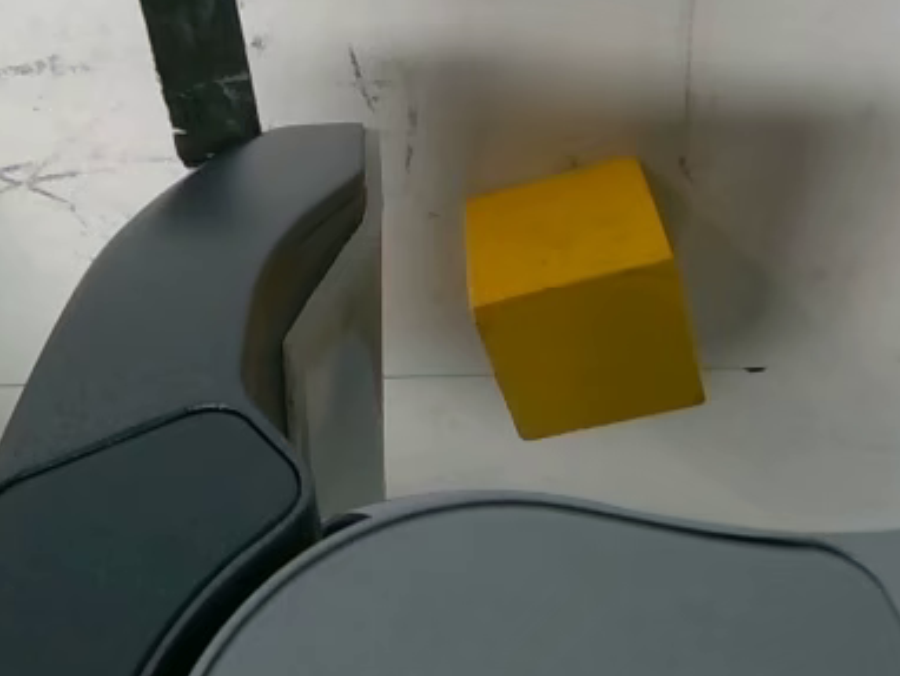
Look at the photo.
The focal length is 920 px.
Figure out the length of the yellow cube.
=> Estimated 2.1 inches.
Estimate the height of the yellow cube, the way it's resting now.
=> It stands 1.7 inches high.
